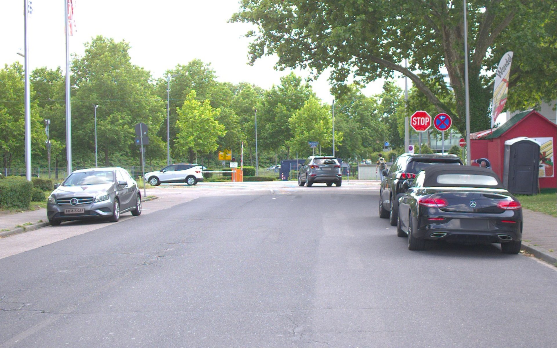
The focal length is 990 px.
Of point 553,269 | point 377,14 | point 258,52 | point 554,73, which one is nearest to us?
point 553,269

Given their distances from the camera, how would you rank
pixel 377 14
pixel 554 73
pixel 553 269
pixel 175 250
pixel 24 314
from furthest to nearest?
pixel 554 73, pixel 377 14, pixel 175 250, pixel 553 269, pixel 24 314

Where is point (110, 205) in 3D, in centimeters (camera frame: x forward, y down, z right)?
(2533, 88, -425)

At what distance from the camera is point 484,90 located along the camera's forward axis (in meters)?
44.3

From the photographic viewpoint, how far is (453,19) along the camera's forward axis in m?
40.3

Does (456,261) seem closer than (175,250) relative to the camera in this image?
Yes

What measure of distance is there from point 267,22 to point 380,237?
29909 millimetres

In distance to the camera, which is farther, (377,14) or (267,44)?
(267,44)

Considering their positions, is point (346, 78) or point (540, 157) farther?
point (346, 78)

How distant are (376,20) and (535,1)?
22.9ft

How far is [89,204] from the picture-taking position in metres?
25.2

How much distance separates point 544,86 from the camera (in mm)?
43603

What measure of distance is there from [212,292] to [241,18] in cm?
3642

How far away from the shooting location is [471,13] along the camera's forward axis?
146 ft

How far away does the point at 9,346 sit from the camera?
825 centimetres

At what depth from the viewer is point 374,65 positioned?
46.2m

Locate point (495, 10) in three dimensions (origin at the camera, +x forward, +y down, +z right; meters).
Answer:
(47.56, -7.63, 10.45)

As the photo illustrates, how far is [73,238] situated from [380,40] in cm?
2747

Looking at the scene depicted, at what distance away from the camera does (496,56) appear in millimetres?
52410

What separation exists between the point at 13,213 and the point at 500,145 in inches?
761

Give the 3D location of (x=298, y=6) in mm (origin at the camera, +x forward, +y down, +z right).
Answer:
(49787, -8152, 1079)

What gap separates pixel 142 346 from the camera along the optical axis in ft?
26.6

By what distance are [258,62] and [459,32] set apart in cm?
1045
